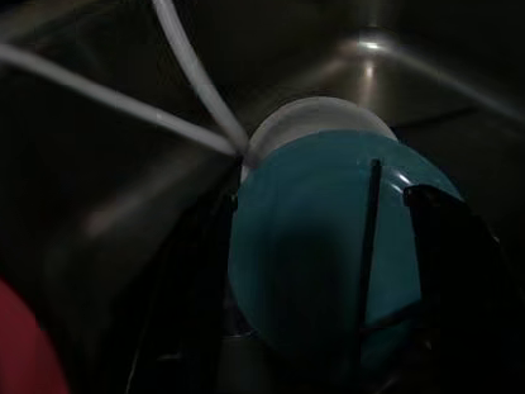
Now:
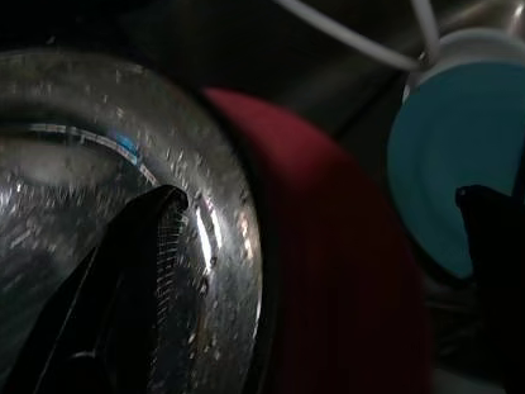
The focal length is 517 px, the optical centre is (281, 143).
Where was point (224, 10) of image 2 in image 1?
[15, 111]
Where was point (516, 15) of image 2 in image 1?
[368, 75]
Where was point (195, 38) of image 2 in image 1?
out of view
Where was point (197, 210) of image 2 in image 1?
out of view
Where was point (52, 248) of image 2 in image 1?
out of view
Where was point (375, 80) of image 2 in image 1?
[224, 158]
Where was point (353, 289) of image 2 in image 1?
out of view
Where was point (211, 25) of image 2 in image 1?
[1, 129]
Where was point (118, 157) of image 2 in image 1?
out of view
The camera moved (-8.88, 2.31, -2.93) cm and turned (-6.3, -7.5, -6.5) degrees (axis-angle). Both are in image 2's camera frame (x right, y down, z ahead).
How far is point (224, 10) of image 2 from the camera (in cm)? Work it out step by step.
Match in image 1: (15, 111)
Lens distortion: small
With the camera's turn undone = (15, 111) rotated by (6.3, 7.5, 6.5) degrees = (100, 32)
Parallax in x = 100 - 224 = -124 px
Pixels from centre = 100 - 281 = -181 px
Depth = (focal length * move right - pixels from centre * move ahead) / parallax = (517 * (-8.88) - (-181) * (-2.93)) / (-124) = (-4590.96 - 530.33) / (-124) = -5121.29 / (-124) = 41.3 cm
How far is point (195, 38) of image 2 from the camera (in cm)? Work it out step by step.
Match in image 1: out of view, so can't triangulate
Depth by eye ~ 40.7 cm
